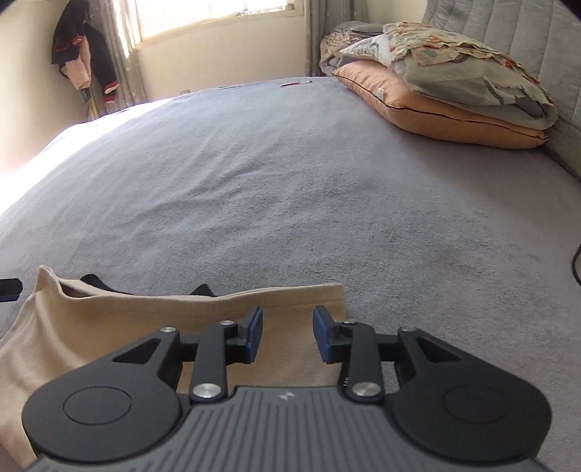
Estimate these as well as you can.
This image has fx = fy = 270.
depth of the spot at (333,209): 11.2 inches
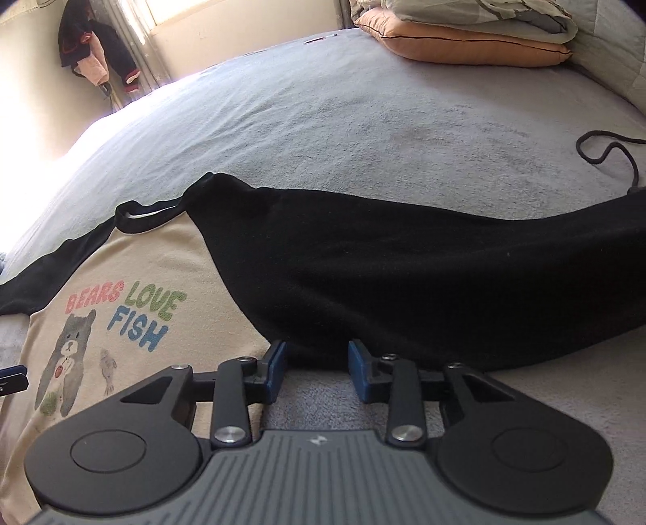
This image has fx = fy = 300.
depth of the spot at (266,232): 9.3 inches
